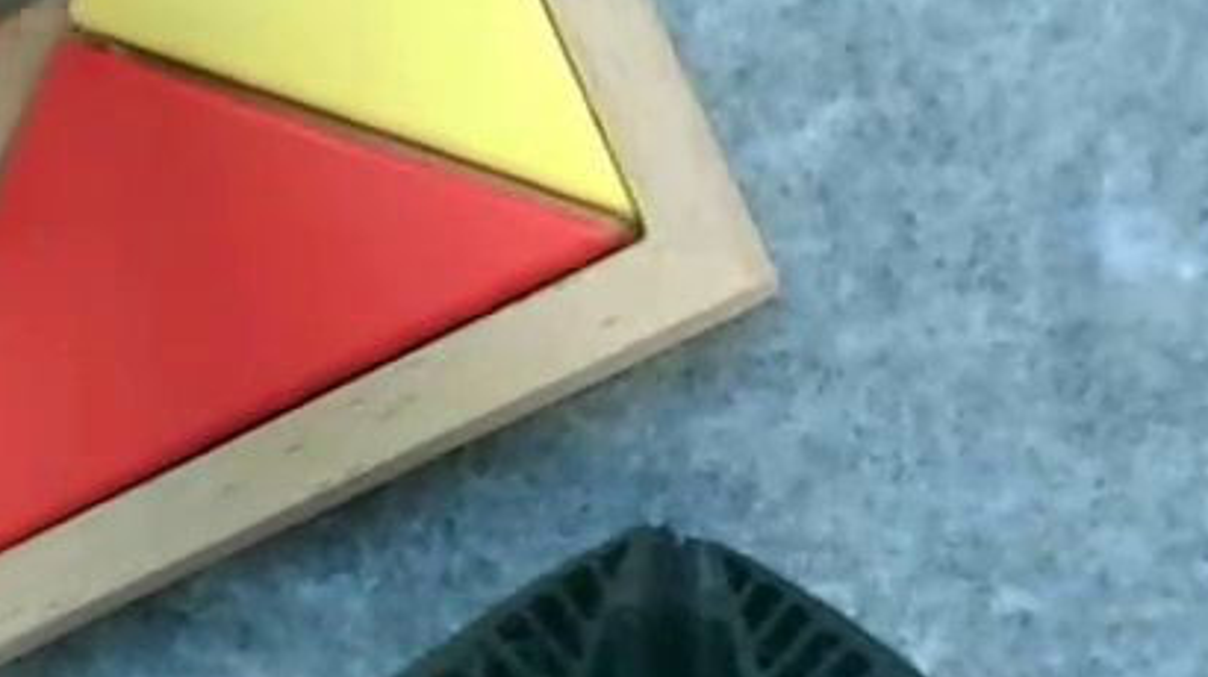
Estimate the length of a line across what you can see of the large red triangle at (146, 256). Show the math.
Real size: about 4.6 cm
Opposite edges: (51, 62), (234, 435)
Apparent size = sqrt((234 - 51)^2 + (435 - 62)^2) = 415 px
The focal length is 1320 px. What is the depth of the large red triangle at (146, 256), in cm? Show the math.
Distance = focal length * real size / apparent size = 1320 * 4.6 / 415 = 14.6 cm
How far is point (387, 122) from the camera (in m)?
0.14
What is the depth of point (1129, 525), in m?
0.13
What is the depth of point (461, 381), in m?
0.14
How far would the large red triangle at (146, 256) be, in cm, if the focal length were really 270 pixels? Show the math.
Distance = focal length * real size / apparent size = 270 * 4.6 / 415 = 3.0 cm
